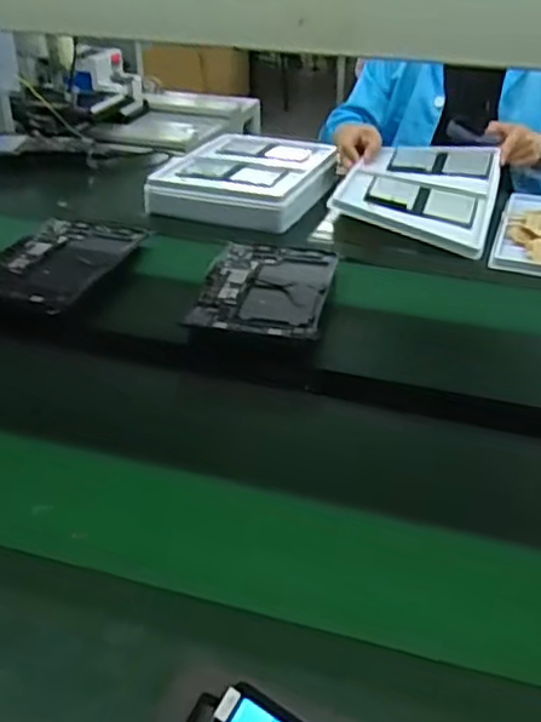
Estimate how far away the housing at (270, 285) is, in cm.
99.2
